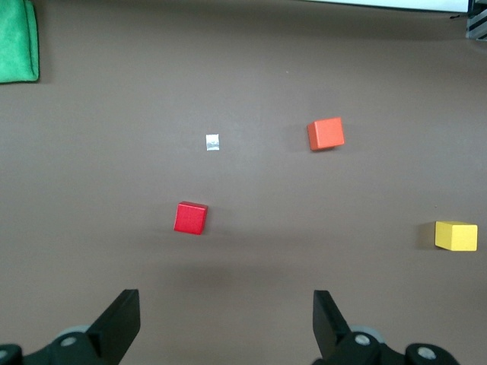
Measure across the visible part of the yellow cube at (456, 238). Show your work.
Physical size ≈ 5.4 cm
Endpoints: (456, 221), (456, 250)
Size in the image = 250 - 221 = 29 px
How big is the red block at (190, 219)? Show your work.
Physical size ≈ 5.3 cm
Endpoints: (188, 233), (193, 203)
Size in the image = √((193 - 188)² + (233 - 203)²) = 30 px
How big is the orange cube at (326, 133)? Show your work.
Physical size ≈ 5.9 cm
Endpoints: (309, 136), (342, 131)
Size in the image = √((342 - 309)² + (136 - 131)²) = 33 px
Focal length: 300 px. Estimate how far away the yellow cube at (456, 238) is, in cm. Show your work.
Depth = focal length · physical size / size in the image = 300 · 5.4 / 29 = 55.9 cm
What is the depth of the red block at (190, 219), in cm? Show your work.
Depth = focal length · physical size / size in the image = 300 · 5.3 / 30 = 53.0 cm
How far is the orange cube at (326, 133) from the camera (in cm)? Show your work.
Depth = focal length · physical size / size in the image = 300 · 5.9 / 33 = 53.6 cm
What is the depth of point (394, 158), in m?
0.582
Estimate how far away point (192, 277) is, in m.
0.569
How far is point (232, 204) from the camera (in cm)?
56.9
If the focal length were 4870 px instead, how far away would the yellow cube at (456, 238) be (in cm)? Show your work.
Depth = focal length · physical size / size in the image = 4870 · 5.4 / 29 = 906.8 cm
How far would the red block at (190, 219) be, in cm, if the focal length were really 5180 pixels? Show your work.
Depth = focal length · physical size / size in the image = 5180 · 5.3 / 30 = 915.1 cm
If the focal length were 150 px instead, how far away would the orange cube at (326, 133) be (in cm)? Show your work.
Depth = focal length · physical size / size in the image = 150 · 5.9 / 33 = 26.8 cm
